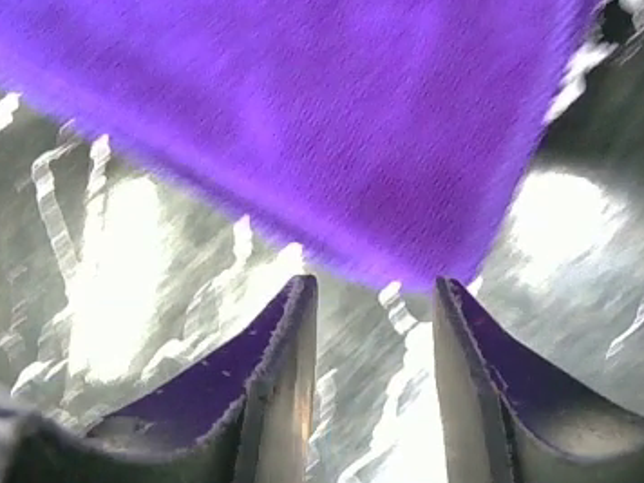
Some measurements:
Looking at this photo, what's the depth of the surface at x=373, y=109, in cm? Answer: That's 18.0 cm.
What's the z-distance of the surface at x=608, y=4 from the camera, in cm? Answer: Approximately 14.8 cm.
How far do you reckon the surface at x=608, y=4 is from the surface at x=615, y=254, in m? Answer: Straight line: 0.062 m.
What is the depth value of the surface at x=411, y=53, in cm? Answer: I'd estimate 16.9 cm.
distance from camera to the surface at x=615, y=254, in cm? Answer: 17.3 cm or so.
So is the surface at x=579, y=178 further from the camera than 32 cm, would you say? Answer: no
